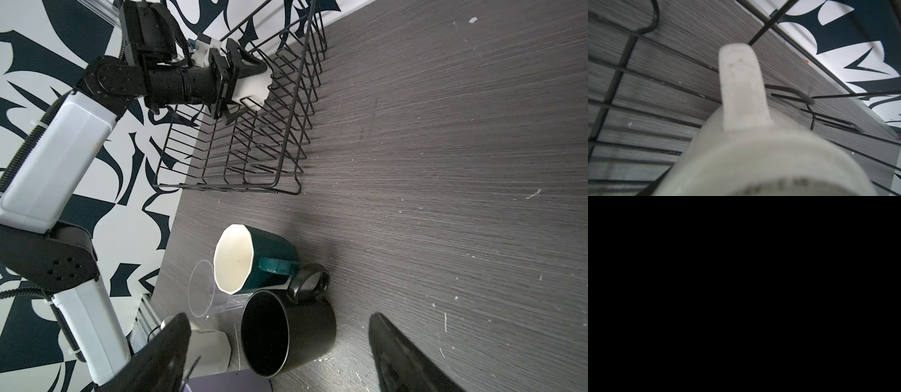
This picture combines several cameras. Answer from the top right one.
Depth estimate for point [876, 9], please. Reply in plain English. Close to 13.0cm.
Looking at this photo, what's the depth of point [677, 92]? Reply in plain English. Its depth is about 10.9cm.
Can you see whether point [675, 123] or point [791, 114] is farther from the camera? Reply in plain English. Point [791, 114], it's more distant.
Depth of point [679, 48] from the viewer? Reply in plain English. Looks like 10.9cm.
